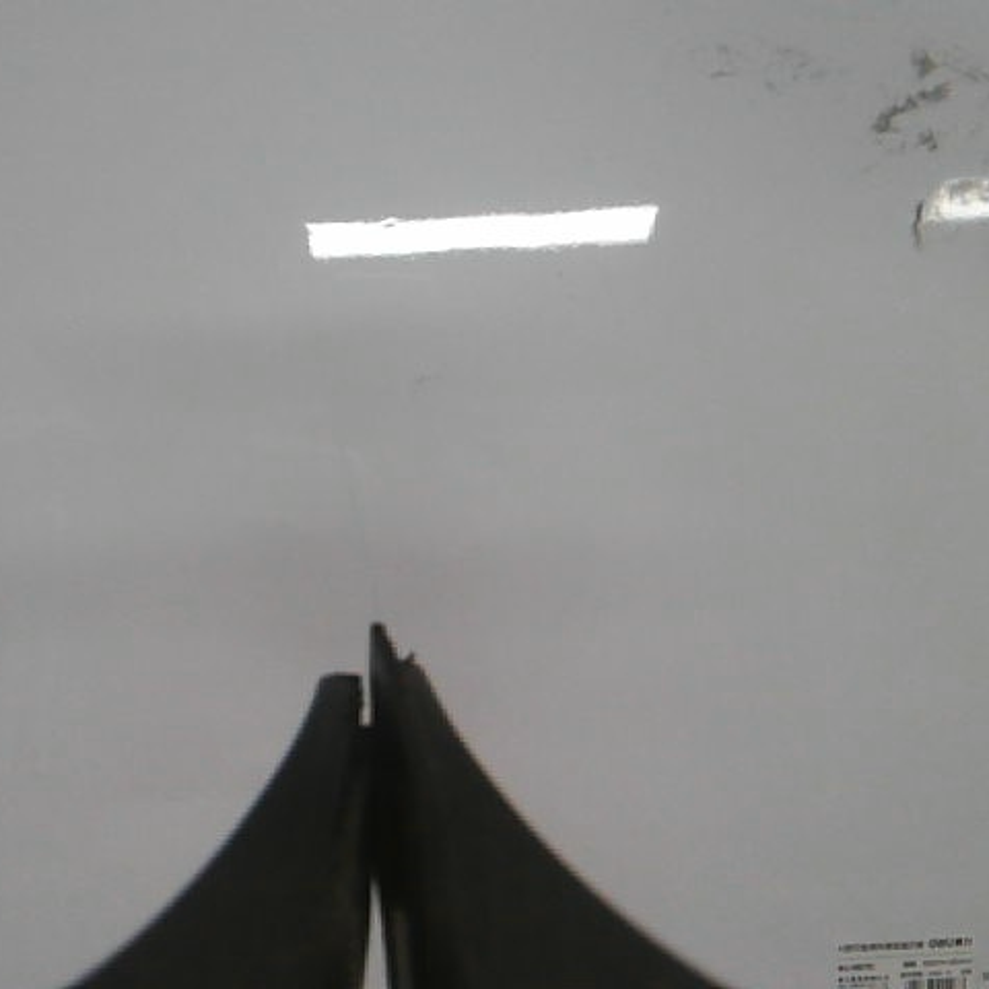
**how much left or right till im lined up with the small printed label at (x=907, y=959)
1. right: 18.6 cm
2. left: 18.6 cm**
1

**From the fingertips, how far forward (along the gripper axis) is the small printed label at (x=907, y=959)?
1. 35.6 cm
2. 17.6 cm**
2

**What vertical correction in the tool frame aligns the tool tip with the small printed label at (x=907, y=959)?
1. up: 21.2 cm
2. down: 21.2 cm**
2

